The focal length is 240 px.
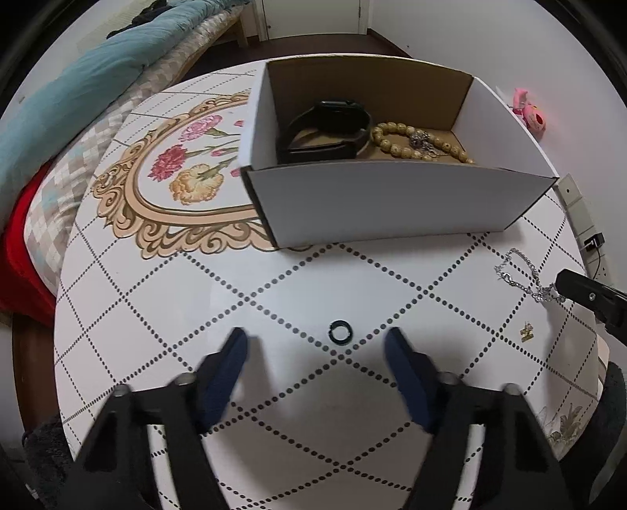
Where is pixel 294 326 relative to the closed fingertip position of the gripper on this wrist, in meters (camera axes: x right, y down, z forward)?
(-0.011, -0.001, 0.002)

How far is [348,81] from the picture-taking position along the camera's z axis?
144 millimetres

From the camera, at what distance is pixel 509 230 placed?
14.9cm

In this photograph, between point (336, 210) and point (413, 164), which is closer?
point (413, 164)

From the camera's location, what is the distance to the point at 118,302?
140mm

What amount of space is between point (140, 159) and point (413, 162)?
0.271 meters

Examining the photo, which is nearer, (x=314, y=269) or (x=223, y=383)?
(x=223, y=383)

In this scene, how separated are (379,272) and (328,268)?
0.031m

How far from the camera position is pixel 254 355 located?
12.7cm

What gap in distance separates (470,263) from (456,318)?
0.136ft

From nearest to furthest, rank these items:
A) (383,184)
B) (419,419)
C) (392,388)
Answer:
(419,419) < (383,184) < (392,388)

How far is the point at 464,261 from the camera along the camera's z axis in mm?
142

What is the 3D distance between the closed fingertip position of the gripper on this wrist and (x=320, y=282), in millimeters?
28

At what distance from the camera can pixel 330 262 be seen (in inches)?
5.72

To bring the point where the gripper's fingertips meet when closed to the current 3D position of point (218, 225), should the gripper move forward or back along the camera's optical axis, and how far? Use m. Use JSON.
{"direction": "forward", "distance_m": 0.027}

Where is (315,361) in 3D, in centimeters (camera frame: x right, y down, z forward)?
(0.0, 5.2, 12.5)

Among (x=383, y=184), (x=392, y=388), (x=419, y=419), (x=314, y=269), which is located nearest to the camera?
(x=419, y=419)

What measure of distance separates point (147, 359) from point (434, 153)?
0.273m

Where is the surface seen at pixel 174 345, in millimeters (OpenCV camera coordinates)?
(-90, 51, 129)

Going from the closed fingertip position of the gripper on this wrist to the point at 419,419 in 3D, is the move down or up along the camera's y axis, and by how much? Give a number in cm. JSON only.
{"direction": "down", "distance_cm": 1.8}

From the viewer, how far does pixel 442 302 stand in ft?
0.437

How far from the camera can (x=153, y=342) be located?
0.130 m

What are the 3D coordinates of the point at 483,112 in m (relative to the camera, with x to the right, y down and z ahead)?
(0.140, -0.128, 0.131)

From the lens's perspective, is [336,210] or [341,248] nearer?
[336,210]

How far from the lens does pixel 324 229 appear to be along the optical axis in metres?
0.131

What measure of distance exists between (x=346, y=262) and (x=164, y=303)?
124 millimetres
